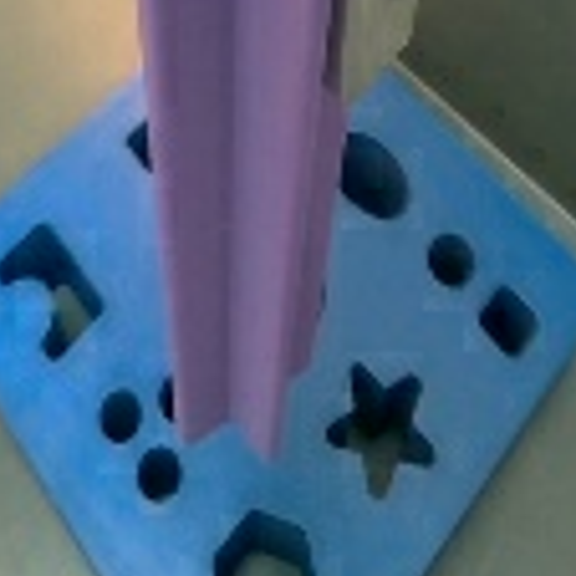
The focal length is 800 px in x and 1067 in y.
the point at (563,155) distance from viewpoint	17.2 inches
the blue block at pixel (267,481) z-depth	13.6 inches
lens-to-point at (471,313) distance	14.8 inches
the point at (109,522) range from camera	13.2 inches
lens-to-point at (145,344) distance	14.3 inches
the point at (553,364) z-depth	14.5 inches
